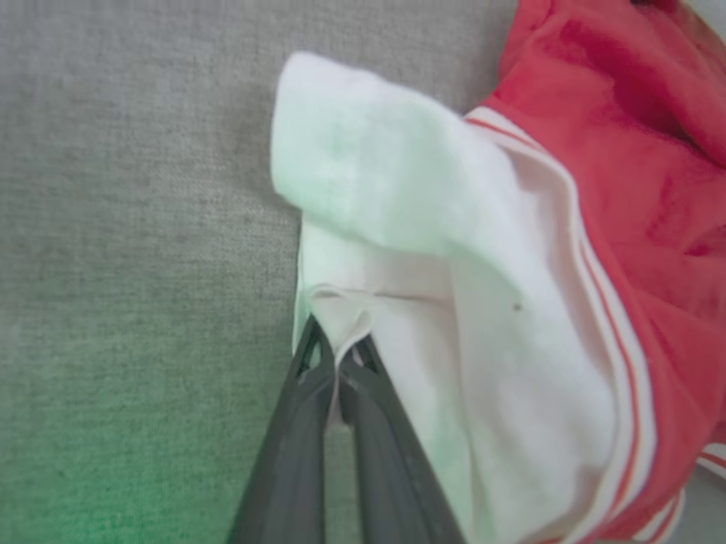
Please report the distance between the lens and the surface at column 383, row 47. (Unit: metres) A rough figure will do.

0.12 m.

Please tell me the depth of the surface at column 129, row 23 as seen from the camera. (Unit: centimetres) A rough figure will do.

9 cm.

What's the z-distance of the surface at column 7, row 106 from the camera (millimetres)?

77 mm.

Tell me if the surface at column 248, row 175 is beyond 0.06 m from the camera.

Yes.

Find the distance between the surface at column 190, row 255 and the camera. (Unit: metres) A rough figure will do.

0.09 m.

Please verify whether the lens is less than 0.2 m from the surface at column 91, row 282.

Yes.

